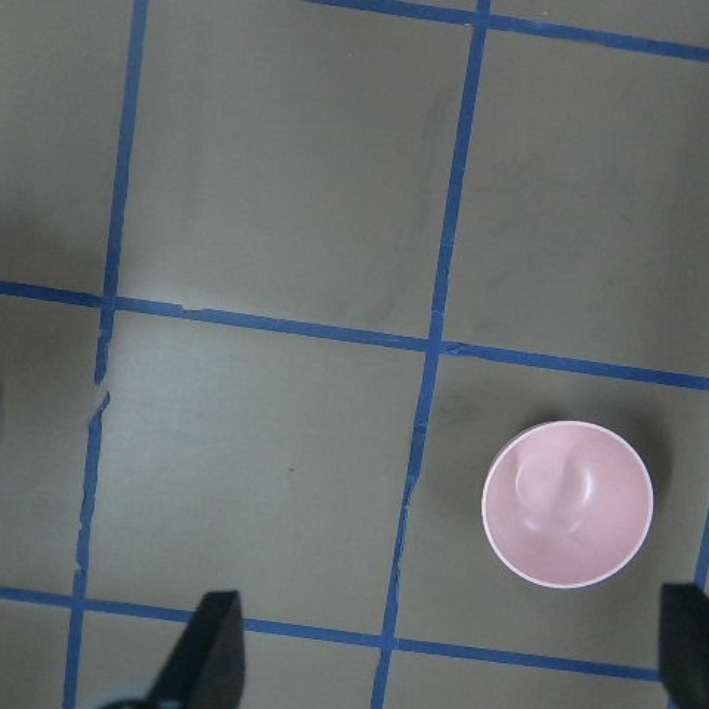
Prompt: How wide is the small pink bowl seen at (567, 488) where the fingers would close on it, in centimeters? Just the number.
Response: 11.8

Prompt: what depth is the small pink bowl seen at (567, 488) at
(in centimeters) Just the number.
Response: 52.9

